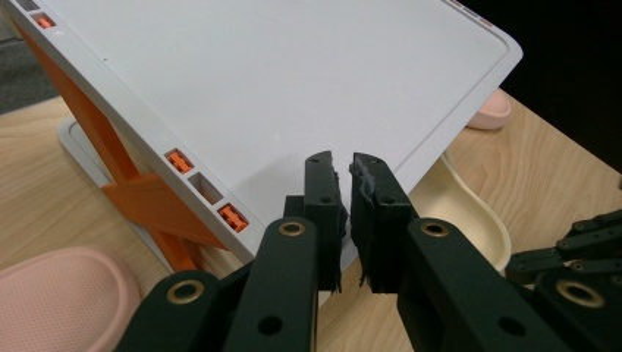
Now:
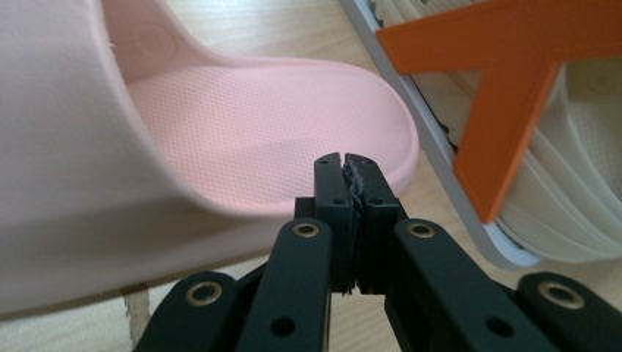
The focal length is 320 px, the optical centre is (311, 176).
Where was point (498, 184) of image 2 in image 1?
hidden
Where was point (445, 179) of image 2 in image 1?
hidden
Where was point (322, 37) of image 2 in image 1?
[55, 210]
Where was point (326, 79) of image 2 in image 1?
[27, 279]
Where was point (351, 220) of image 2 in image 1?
on the gripper
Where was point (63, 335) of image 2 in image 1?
out of view
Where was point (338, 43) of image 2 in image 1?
[74, 207]
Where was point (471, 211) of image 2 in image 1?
hidden
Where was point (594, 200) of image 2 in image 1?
hidden
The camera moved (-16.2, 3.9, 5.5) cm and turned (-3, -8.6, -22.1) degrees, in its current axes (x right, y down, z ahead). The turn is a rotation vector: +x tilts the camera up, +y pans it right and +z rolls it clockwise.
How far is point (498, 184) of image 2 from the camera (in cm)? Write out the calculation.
Match in image 1: hidden, so can't triangulate
Estimated depth: about 16.7 cm
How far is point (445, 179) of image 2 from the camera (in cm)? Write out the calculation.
Match in image 1: hidden, so can't triangulate
Estimated depth: about 19.7 cm
